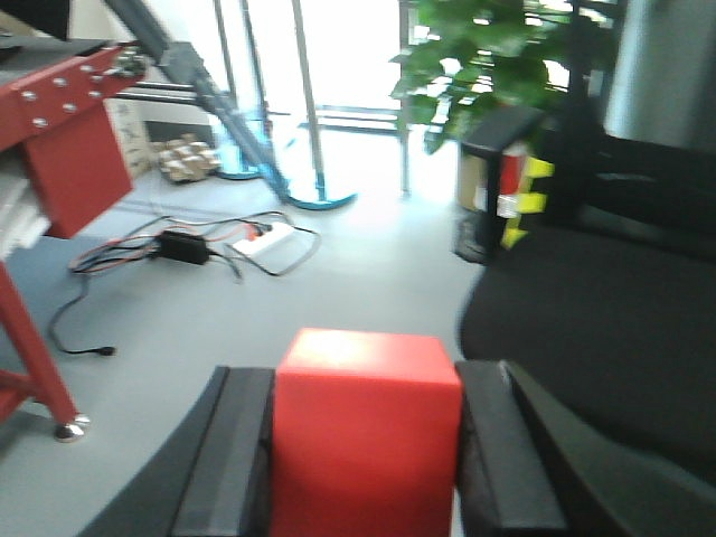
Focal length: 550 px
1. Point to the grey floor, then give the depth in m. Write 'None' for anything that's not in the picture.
(370, 280), 1.85 m
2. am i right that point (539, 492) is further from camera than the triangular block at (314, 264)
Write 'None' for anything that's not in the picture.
None
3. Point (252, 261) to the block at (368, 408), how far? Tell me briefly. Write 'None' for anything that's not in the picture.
Roughly 1.93 m in a straight line.
